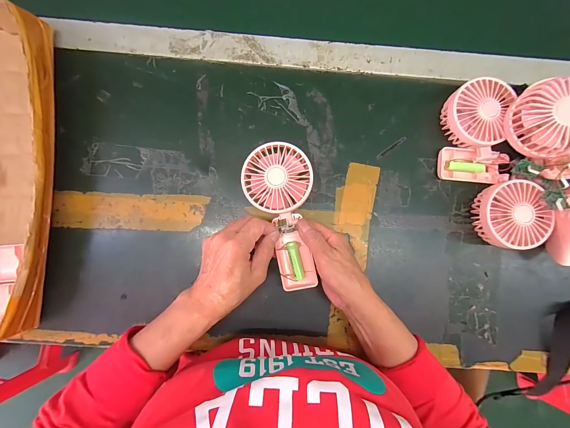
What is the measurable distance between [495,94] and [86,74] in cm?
54.7

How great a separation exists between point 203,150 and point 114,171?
0.12 m

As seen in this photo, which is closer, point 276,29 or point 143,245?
point 143,245

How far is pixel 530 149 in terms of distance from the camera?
0.32 metres

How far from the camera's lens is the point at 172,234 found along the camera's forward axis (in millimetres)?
368

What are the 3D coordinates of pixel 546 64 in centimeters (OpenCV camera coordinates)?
(35.6, -20.3, 36.5)

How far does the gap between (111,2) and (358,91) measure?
0.82 m

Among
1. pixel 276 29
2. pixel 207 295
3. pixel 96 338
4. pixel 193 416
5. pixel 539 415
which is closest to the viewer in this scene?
pixel 193 416

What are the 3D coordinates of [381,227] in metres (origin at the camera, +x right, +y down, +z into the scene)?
(0.136, 0.019, 0.378)

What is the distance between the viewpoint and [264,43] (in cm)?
37.4

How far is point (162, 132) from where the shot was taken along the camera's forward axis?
37.1cm

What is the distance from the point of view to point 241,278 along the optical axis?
28.4cm

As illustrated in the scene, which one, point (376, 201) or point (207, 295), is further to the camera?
point (376, 201)

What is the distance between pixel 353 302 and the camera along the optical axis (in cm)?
29.6

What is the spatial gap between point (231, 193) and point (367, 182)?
192mm

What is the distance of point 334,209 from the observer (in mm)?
377

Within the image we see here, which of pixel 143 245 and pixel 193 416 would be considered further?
pixel 143 245

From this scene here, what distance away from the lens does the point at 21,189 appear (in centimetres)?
35.4

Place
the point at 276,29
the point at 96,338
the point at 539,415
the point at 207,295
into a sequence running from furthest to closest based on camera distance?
the point at 539,415
the point at 276,29
the point at 96,338
the point at 207,295

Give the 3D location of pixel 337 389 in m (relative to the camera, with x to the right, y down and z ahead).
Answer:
(0.041, 0.137, 0.210)

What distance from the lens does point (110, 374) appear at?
0.849 feet

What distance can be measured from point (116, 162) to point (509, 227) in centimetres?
52.5

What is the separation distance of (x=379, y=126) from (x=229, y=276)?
290mm
